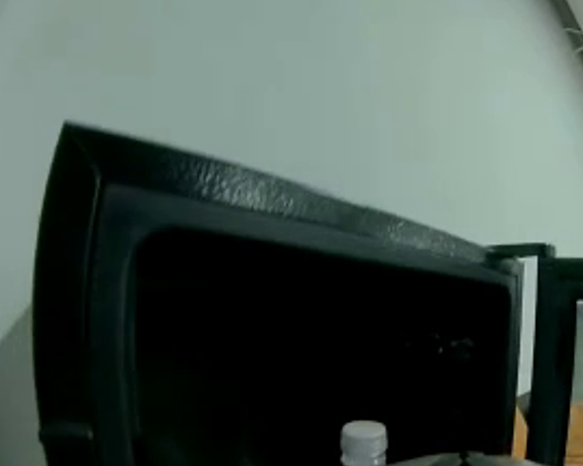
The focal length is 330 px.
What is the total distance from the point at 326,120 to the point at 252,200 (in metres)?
0.49

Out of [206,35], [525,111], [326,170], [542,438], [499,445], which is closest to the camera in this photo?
[542,438]

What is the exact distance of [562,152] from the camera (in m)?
1.19

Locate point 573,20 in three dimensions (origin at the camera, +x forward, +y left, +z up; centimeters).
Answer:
(135.8, -146.9, 141.9)

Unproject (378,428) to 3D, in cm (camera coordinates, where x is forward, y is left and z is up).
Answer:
(25.4, -6.4, -17.1)

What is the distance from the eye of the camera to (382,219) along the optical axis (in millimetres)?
203

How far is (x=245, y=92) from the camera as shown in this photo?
1.807 ft

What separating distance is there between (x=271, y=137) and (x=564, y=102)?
163.2 cm

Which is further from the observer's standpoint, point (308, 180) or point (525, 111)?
point (525, 111)

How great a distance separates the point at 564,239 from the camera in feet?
3.74

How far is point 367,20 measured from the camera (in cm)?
67.8

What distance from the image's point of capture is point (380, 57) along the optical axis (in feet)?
2.26

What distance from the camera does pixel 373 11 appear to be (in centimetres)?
68.8

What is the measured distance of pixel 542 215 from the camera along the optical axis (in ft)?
3.38

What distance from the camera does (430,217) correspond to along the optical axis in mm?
723

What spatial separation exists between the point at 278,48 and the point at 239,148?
0.20 meters

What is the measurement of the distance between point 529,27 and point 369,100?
1161 mm

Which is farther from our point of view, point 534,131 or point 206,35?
point 534,131

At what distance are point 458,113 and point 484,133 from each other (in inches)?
5.39

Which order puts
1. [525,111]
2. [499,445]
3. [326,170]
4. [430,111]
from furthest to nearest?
[525,111] > [430,111] > [326,170] > [499,445]

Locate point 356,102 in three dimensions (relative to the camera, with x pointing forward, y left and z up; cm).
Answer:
(65.0, -11.2, 25.9)

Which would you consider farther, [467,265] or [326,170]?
[326,170]

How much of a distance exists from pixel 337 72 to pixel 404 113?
0.602 ft
